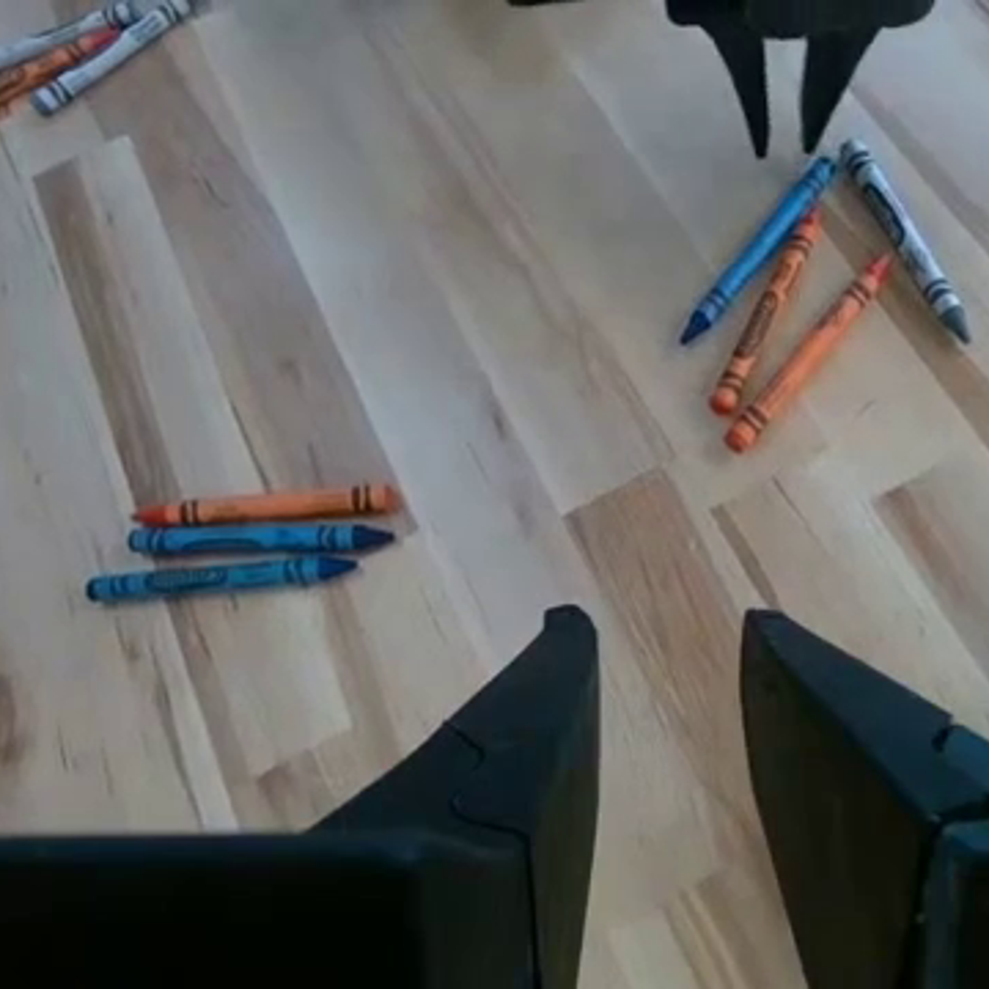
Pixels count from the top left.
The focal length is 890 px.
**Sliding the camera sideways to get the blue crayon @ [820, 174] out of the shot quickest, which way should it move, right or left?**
Left

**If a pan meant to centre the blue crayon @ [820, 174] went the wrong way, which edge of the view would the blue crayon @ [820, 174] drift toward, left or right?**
Right

